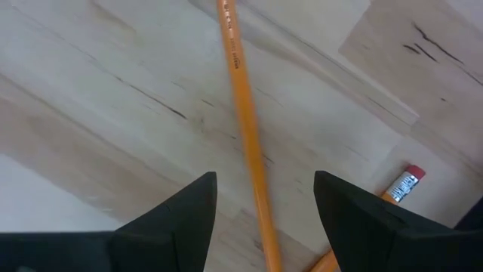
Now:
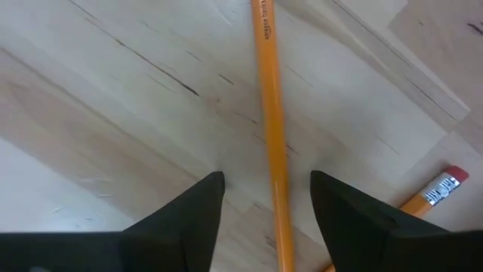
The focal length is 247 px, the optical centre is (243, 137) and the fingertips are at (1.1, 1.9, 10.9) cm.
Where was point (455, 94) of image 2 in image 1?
[405, 103]
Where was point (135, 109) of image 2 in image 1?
[133, 133]
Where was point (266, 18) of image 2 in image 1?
[234, 52]
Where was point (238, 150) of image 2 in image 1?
[223, 163]
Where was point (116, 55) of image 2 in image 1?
[114, 89]
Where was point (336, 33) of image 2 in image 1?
[297, 60]
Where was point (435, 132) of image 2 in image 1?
[392, 136]
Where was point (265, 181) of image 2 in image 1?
[248, 189]
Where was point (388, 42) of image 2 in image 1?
[341, 64]
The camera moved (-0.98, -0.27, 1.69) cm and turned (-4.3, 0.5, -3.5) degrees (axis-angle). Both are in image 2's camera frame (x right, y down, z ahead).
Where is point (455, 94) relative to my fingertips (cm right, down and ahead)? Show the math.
Same point in image 1: (405, 103)
Lens distortion: small
With the camera's turn undone = (405, 103) rotated by (4.3, -0.5, 3.5) degrees = (406, 94)
Shift in x = 406 − 455 = -49 px
Pixels from centre = 406 − 243 = 163 px
Depth = (focal length × move right − pixels from centre × move ahead) / shift = (247 × (-0.98) − 163 × 1.69) / (-49) = (-242.06 − 275.47) / (-49) = -517.53 / (-49) = 10.6 cm
Right of the camera ≈ 9.3 cm
Down from the camera ≈ -1.9 cm
From the fingertips = (right, down, depth) − fingertips = (9.3, -1.9, 10.6) − (1.1, 1.9, 10.9) = (8.2, -3.8, -0.3) cm
Between the fingers? no
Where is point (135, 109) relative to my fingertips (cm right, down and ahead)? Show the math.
Same point in image 1: (133, 133)
Lens distortion: small
With the camera's turn undone = (133, 133) rotated by (4.3, -0.5, 3.5) degrees = (131, 108)
Shift in x = 131 − 135 = -4 px, too small to triangulate
Depth ≈ 10.2 cm
Right of the camera = (x − centre x) × depth / focal length = (135 − 243) × 10.2 / 247 = -4.5 cm
Down from the camera = (y − centre y) × depth / focal length = (109 − 137) × 10.2 / 247 = -1.2 cm
From the fingertips = (right, down, depth) − fingertips = (-4.5, -1.2, 10.2) − (1.1, 1.9, 10.9) = (-5.6, -3.1, -0.7) cm
Between the fingers? no
